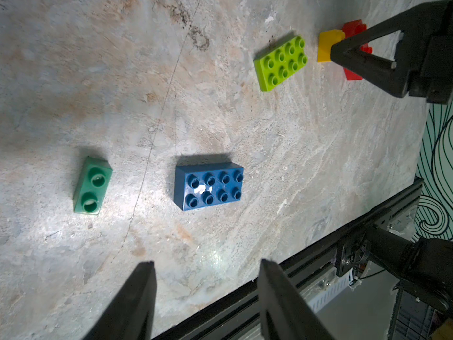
(1) To get to the lime green brick at (285, 59), must the blue brick at (206, 184) move right or left in the picture?
Solution: right
(2) Does the lime green brick at (285, 59) have a width larger than 6.8 centimeters? (Y/N)
Solution: N
(3) Going by the picture alone, is the blue brick at (206, 184) up or down from the lime green brick at (285, 59)? One word.
Solution: down
